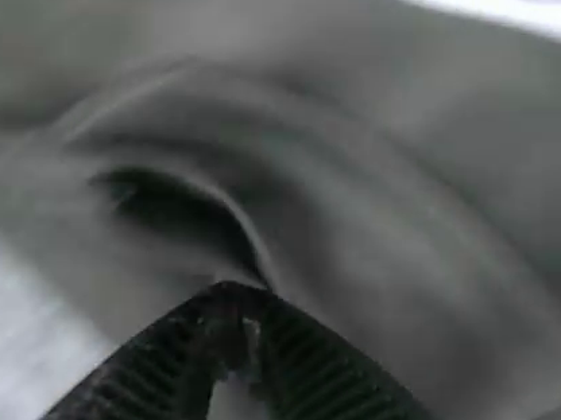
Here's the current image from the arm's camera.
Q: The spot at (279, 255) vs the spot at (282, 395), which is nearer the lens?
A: the spot at (282, 395)
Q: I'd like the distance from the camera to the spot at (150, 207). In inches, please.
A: 5.1 inches
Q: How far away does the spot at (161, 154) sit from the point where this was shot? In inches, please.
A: 4.9 inches
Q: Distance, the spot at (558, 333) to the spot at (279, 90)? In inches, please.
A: 3.1 inches
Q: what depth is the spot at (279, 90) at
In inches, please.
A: 4.7 inches
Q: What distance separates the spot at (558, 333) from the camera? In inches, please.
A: 5.3 inches
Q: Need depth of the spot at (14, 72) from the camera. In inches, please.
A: 4.7 inches
